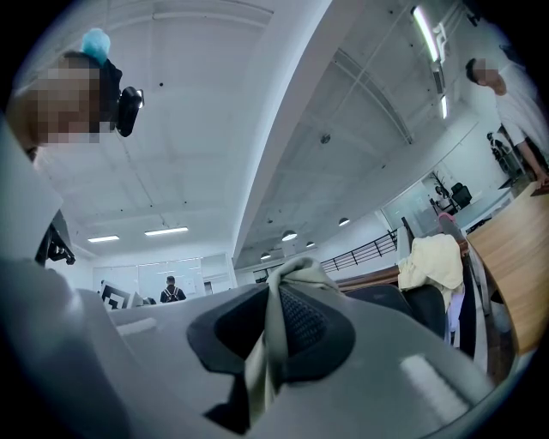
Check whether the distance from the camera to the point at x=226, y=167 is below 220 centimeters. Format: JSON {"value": false}
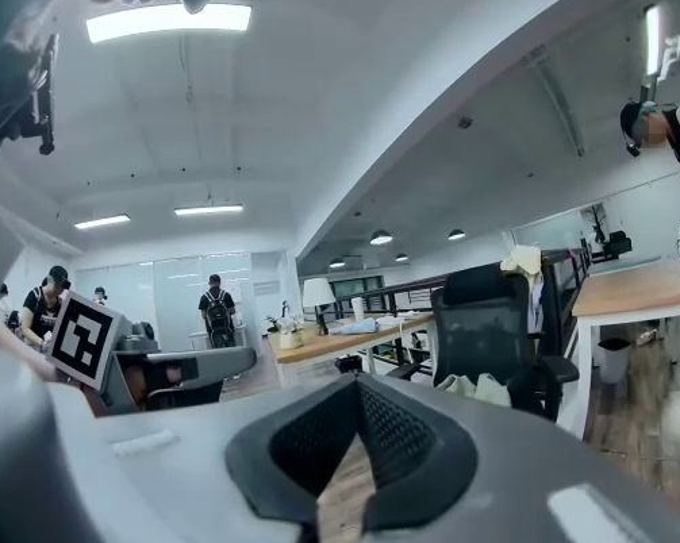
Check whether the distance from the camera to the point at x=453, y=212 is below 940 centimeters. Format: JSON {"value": true}
